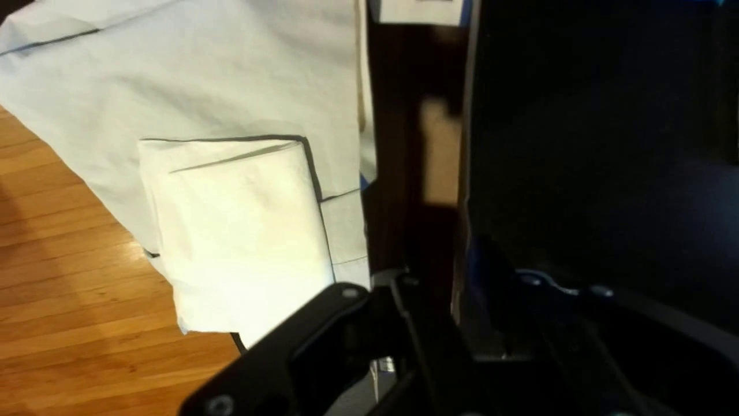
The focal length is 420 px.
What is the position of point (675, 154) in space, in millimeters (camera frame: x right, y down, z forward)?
(238, -45, 334)

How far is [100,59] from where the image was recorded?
0.798 feet

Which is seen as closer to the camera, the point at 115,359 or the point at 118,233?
the point at 118,233

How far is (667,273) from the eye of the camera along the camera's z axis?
39.0 cm

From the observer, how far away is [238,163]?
27.4cm

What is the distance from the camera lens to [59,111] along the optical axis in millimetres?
256

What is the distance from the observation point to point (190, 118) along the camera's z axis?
0.268 m

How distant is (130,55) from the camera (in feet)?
0.797

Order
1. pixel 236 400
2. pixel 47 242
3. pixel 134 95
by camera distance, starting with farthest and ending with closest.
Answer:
1. pixel 47 242
2. pixel 134 95
3. pixel 236 400

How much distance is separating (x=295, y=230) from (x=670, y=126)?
0.291m

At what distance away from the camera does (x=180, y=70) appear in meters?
0.252

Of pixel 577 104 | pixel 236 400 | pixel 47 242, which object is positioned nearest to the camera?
pixel 236 400

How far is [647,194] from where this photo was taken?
0.350 m

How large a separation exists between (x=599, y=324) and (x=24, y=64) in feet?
1.008

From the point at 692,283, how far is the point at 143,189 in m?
0.475

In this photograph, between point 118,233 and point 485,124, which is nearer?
point 485,124

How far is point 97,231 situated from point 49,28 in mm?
1111

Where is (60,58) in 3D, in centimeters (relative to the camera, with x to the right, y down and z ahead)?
(-17.7, -8.7, 24.0)

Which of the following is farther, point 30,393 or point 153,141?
point 30,393

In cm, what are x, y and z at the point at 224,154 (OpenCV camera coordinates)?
(-9.7, -3.7, 27.7)

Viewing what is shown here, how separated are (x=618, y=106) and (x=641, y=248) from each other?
0.140 metres

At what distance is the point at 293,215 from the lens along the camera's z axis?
11.55 inches

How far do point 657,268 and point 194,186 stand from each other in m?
0.398
